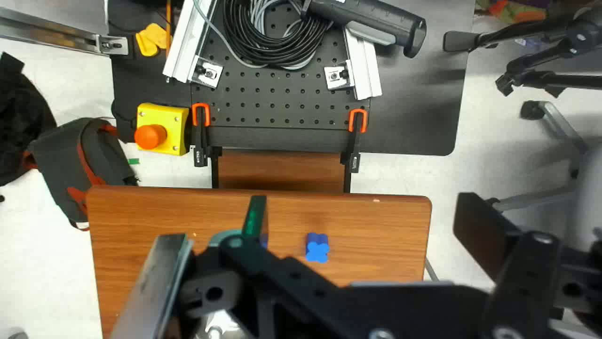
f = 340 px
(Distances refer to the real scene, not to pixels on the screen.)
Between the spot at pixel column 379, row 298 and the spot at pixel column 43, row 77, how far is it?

About 1.59 m, straight-line.

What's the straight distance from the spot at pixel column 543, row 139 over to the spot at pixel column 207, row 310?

Approximately 1.49 m.

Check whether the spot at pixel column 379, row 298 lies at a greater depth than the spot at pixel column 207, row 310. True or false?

false

